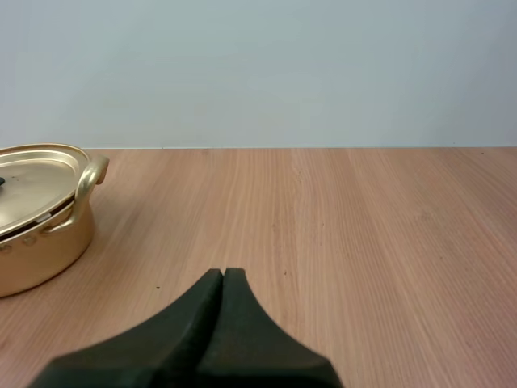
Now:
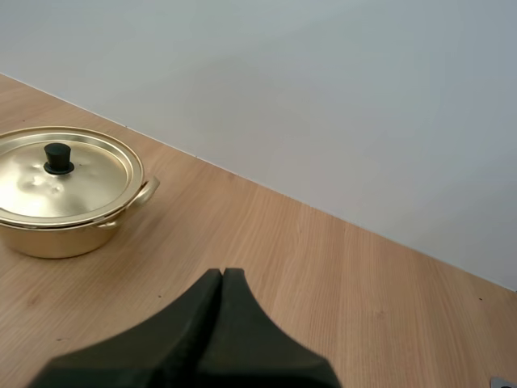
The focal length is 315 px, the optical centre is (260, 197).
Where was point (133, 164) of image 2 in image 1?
[77, 158]
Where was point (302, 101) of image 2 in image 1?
[241, 30]
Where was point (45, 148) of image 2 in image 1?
out of view
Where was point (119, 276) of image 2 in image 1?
[104, 283]
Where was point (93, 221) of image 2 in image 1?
[37, 223]
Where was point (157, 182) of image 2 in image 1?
[106, 160]
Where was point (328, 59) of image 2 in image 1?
out of view
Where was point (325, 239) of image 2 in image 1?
[329, 170]
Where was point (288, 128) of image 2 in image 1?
[240, 68]
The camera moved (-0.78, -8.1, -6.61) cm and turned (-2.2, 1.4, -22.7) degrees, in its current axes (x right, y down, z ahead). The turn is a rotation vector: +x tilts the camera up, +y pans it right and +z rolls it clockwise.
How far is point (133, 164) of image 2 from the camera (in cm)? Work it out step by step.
In image 1: (77, 158)
Lens distortion: small
With the camera's turn undone = (77, 158) rotated by (2.2, -1.4, 22.7) degrees = (97, 74)
Shift in y = 74 − 164 = -90 px
Pixels from centre = 74 − 197 = -123 px
Depth = (focal length × move down − pixels from centre × move ahead) / shift = (315 × (-8.1) − (-123) × (-6.61)) / (-90) = (-2551.5 − 813.03) / (-90) = -3364.53 / (-90) = 37.4 cm
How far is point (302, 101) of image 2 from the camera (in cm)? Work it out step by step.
In image 1: (241, 30)
Lens distortion: small
With the camera's turn undone = (241, 30) rotated by (2.2, -1.4, 22.7) degrees = (303, 19)
Shift in y = 19 − 101 = -82 px
Pixels from centre = 19 − 197 = -178 px
Depth = (focal length × move down − pixels from centre × move ahead) / shift = (315 × (-8.1) − (-178) × (-6.61)) / (-82) = (-2551.5 − 1176.58) / (-82) = -3728.08 / (-82) = 45.5 cm
